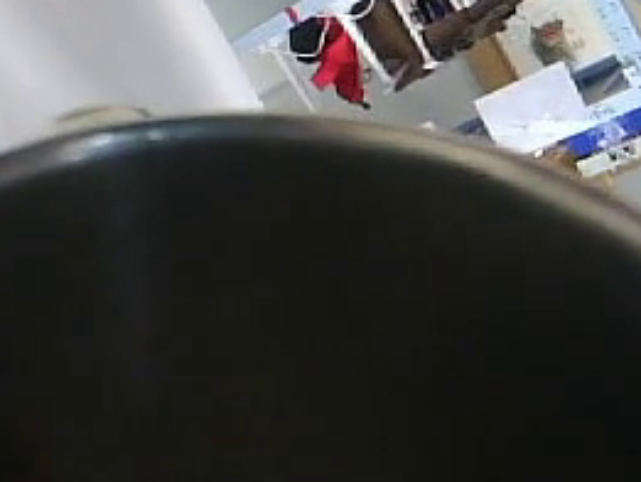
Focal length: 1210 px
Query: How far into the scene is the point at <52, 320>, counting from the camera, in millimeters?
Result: 116 millimeters
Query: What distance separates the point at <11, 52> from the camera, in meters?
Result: 0.697 meters
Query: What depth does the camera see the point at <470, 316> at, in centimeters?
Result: 11.5 centimeters
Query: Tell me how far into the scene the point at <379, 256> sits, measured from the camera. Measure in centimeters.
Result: 11.6 centimeters
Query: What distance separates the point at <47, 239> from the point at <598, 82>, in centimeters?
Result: 367.1 centimeters
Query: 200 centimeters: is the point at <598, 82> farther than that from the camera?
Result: yes
